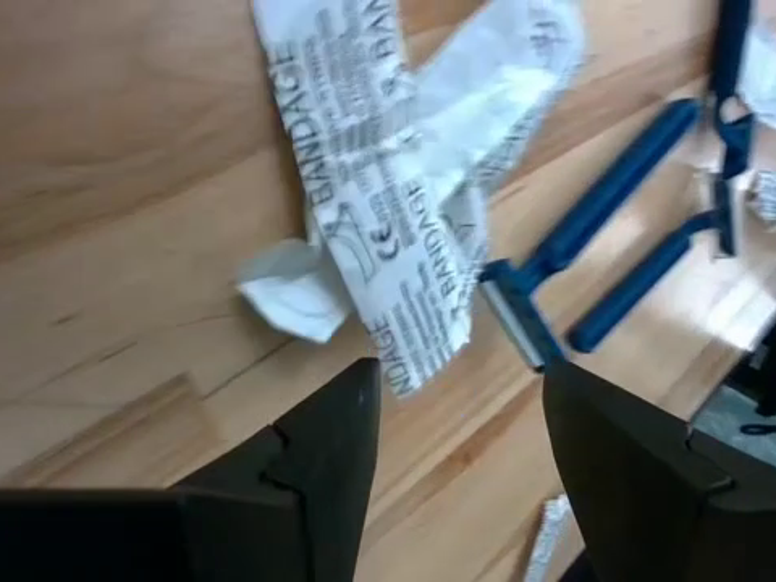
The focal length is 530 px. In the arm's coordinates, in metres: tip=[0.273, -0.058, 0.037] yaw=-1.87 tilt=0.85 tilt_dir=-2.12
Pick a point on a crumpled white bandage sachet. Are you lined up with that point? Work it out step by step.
Crumpled white bandage sachet: pixel (379, 180)
Where the gripper would land if lowered vertically: (420, 364)
Offset right in the picture: about -0.003 m
Offset up in the picture: about 0.042 m
Picture right, in the arm's axes = (cos(yaw), sin(yaw)) = (cos(-1.87), sin(-1.87)) = (-0.295, -0.956)
Picture up, in the arm's axes = (-sin(yaw), cos(yaw)) = (0.956, -0.295)
Move = offset right * picture right + offset up * picture up = -0.003 * (-0.295, -0.956) + 0.042 * (0.956, -0.295) = (0.041, -0.010) m
Target = tip + move = (0.273, -0.058) + (0.041, -0.010) = (0.314, -0.068) m
Distance to move = sqrt(0.041^2 + (-0.010)^2) = 0.042 m
Lined up (within 0.02 m)? 0.042 >= 0.02, so no
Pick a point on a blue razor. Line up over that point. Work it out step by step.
Blue razor: pixel (603, 201)
Where the gripper would land if lowered vertically: (420, 364)
Offset right in the picture: about 0.084 m
Offset up in the picture: about 0.015 m
Picture right, in the arm's axes = (cos(yaw), sin(yaw)) = (cos(-1.87), sin(-1.87)) = (-0.295, -0.956)
Picture up, in the arm's axes = (-sin(yaw), cos(yaw)) = (0.956, -0.295)
Move = offset right * picture right + offset up * picture up = 0.084 * (-0.295, -0.956) + 0.015 * (0.956, -0.295) = (-0.010, -0.085) m
Target = tip + move = (0.273, -0.058) + (-0.010, -0.085) = (0.263, -0.143) m
Distance to move = sqrt((-0.010)^2 + (-0.085)^2) = 0.086 m
Already lined up (within 0.02 m)? 0.086 >= 0.02, so no
